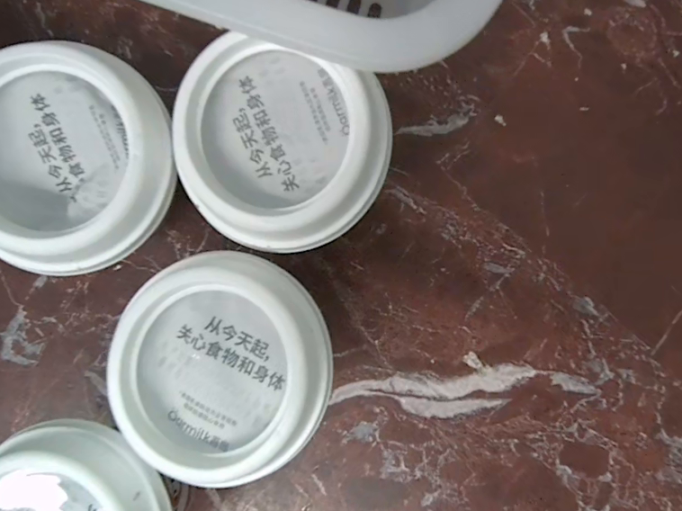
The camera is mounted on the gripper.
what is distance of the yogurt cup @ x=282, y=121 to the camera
205mm
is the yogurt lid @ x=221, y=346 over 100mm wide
no
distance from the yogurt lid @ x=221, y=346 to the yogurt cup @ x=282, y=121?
73mm
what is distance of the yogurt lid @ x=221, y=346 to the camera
201mm
